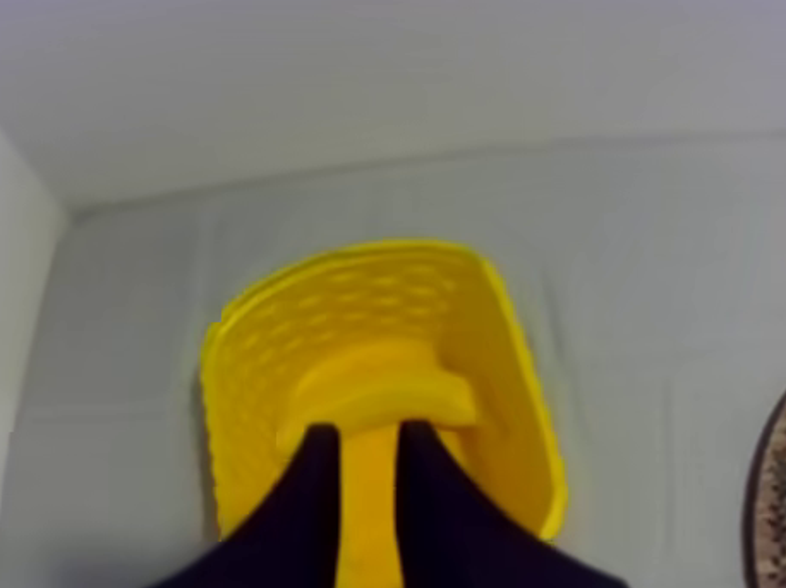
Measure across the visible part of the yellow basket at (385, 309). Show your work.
Physical size ≈ 19.1 cm
Opposite edges: (213, 478), (536, 377)
Size in the image = √((536 − 213)² + (478 − 377)²) = 338 px
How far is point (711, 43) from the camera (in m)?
0.47
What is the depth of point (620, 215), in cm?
53.3
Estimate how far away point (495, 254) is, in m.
0.54
